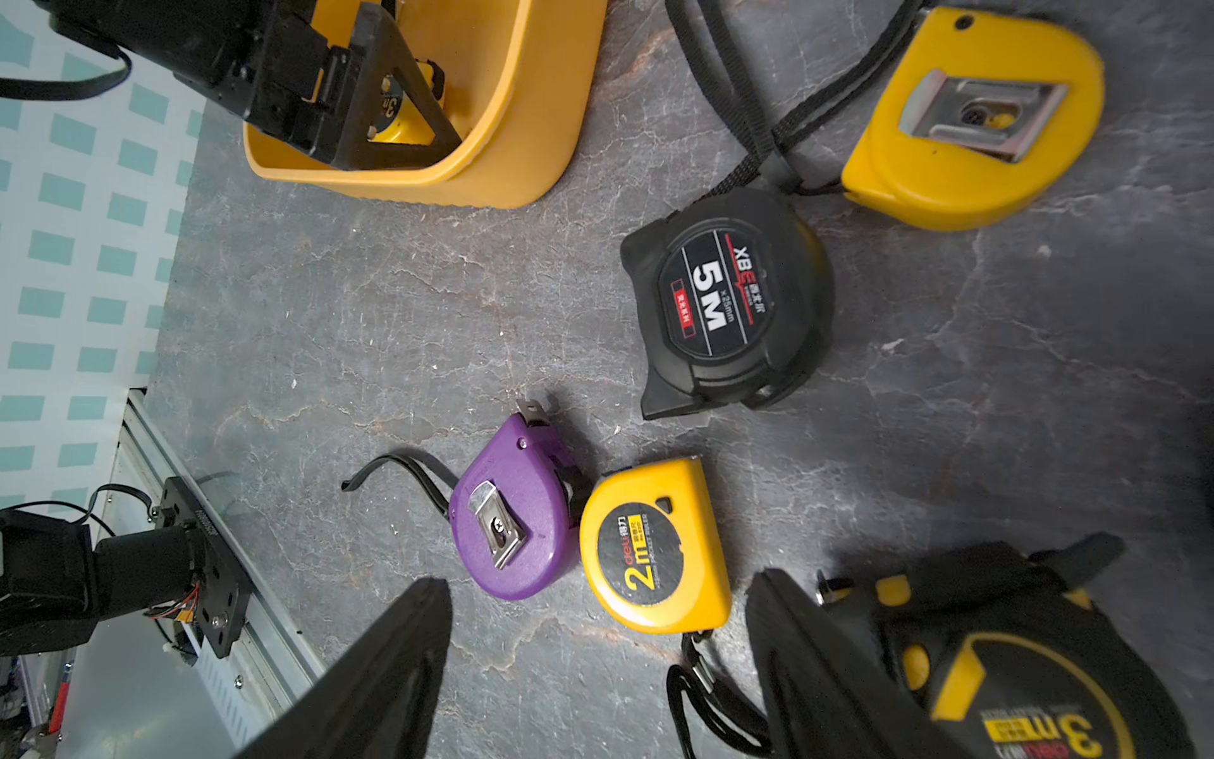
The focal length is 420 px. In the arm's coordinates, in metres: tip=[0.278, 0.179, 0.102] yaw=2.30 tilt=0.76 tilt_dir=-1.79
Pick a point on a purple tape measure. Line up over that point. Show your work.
Purple tape measure: pixel (520, 494)
Spot straight below the gripper: (686, 544)
Offset right in the picture ≈ -0.079 m
Offset up in the picture ≈ 0.009 m
Picture right, in the arm's axes = (cos(yaw), sin(yaw)) = (cos(2.30), sin(2.30)) = (-0.666, 0.746)
Picture up, in the arm's axes = (-sin(yaw), cos(yaw)) = (-0.746, -0.666)
Move = offset right · picture right + offset up · picture up = -0.079 · (-0.666, 0.746) + 0.009 · (-0.746, -0.666) = (0.046, -0.065) m
Goal = tip + move = (0.278, 0.179) + (0.046, -0.065) = (0.324, 0.114) m
Length of the move = √(0.046² + (-0.065)²) = 0.080 m
Lined up to begin with (within 0.02 m)? 0.080 ≥ 0.02, so no
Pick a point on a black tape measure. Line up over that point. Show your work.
Black tape measure: pixel (727, 267)
Spot straight below the gripper: (686, 544)
Offset right in the picture ≈ 0.020 m
Offset up in the picture ≈ 0.087 m
Picture right, in the arm's axes = (cos(yaw), sin(yaw)) = (cos(2.30), sin(2.30)) = (-0.666, 0.746)
Picture up, in the arm's axes = (-sin(yaw), cos(yaw)) = (-0.746, -0.666)
Move = offset right · picture right + offset up · picture up = 0.020 · (-0.666, 0.746) + 0.087 · (-0.746, -0.666) = (-0.078, -0.043) m
Goal = tip + move = (0.278, 0.179) + (-0.078, -0.043) = (0.200, 0.136) m
Length of the move = √((-0.078)² + (-0.043)²) = 0.089 m
Lined up to begin with (within 0.02 m)? 0.089 ≥ 0.02, so no
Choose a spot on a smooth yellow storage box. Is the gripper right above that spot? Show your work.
Smooth yellow storage box: pixel (516, 54)
Spot straight below the gripper: (686, 544)
Offset right in the picture ≈ -0.055 m
Offset up in the picture ≈ 0.174 m
Picture right, in the arm's axes = (cos(yaw), sin(yaw)) = (cos(2.30), sin(2.30)) = (-0.666, 0.746)
Picture up, in the arm's axes = (-sin(yaw), cos(yaw)) = (-0.746, -0.666)
Move = offset right · picture right + offset up · picture up = -0.055 · (-0.666, 0.746) + 0.174 · (-0.746, -0.666) = (-0.093, -0.157) m
Goal = tip + move = (0.278, 0.179) + (-0.093, -0.157) = (0.185, 0.022) m
Length of the move = √((-0.093)² + (-0.157)²) = 0.182 m
Lined up (within 0.02 m)? 0.182 ≥ 0.02, so no
